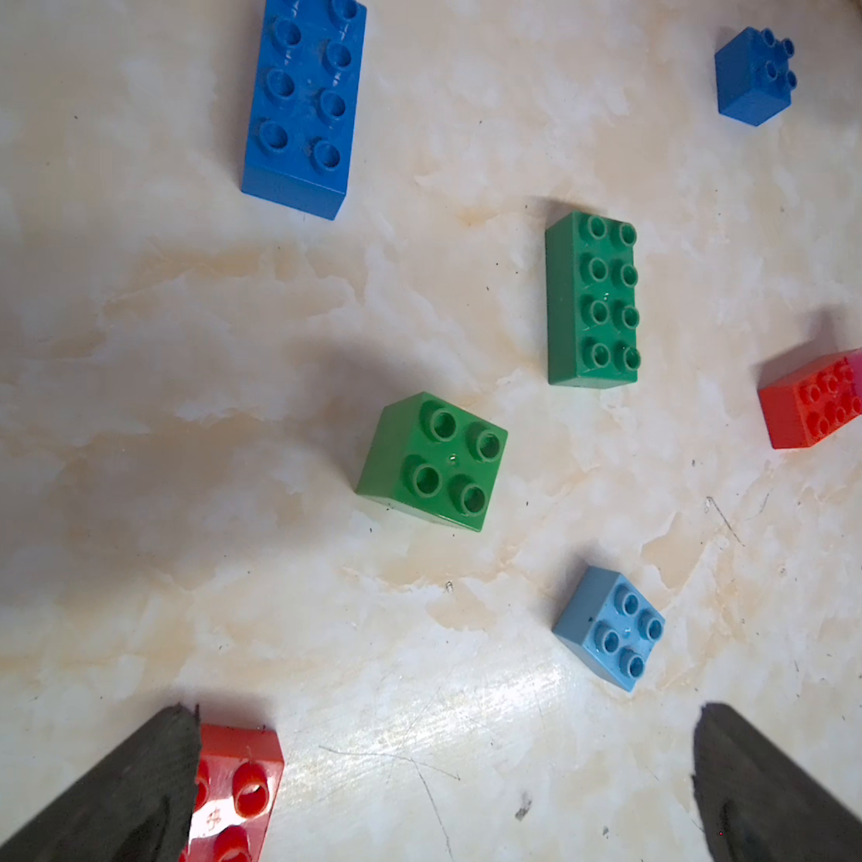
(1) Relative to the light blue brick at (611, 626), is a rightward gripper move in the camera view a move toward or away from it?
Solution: toward
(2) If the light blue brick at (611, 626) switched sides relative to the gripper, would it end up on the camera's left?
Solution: yes
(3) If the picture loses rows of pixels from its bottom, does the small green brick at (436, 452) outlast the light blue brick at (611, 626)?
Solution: yes
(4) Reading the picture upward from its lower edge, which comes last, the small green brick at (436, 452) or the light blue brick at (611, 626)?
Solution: the small green brick
